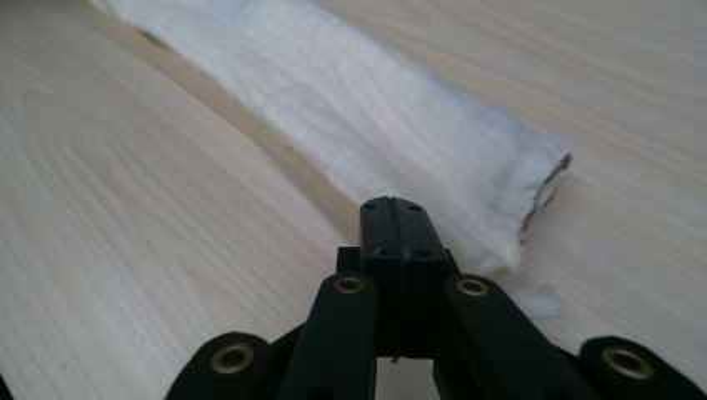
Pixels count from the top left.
Q1. Give me the range from the camera to the spot at pixel <692, 152>.
[A] 9.4 in [B] 5.8 in
A1. B

Q2. Compute the norm of the vector from the spot at pixel <572, 85> to the spot at pixel <217, 357>.
[A] 15.7 in [B] 7.2 in [C] 3.3 in
A2. B

Q3. Could you estimate how much farther the spot at pixel <696, 260> is from the camera than the spot at pixel <217, 357>?
[A] 2.8 in [B] 0.7 in [C] 5.7 in [D] 1.4 in
A3. A

Q4. how far is the spot at pixel <696, 260> from the spot at pixel <30, 294> in real life
[A] 4.9 in [B] 39.3 in [C] 19.6 in [D] 9.8 in
A4. D

